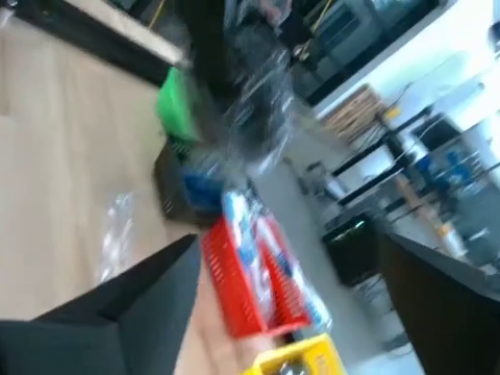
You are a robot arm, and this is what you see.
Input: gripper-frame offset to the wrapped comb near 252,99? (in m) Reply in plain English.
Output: 0.018 m to the left, 0.032 m up and 0.132 m forward from the fingertips.
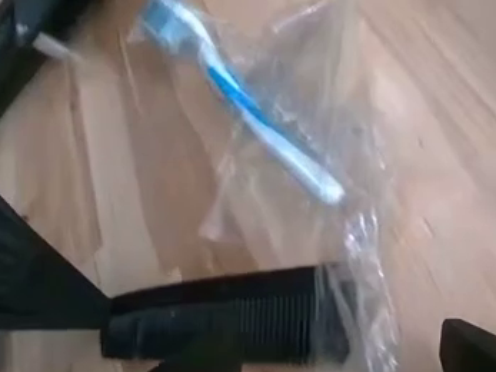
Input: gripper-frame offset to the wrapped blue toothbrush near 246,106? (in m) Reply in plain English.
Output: 0.034 m to the left, 0.047 m up and 0.094 m forward from the fingertips.
